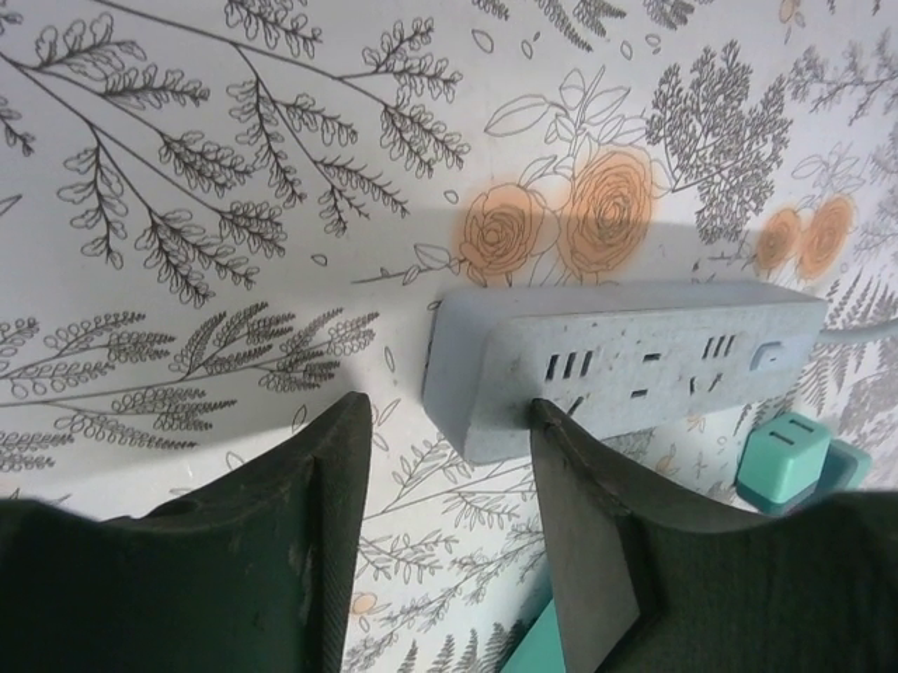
Question: Ignore everything else; how wide is the grey power strip at pixel x=632, y=352? A rough figure will do. Answer in a sentence.
Answer: A gripper closing on the grey power strip at pixel x=632, y=352 needs an opening of about 0.05 m.

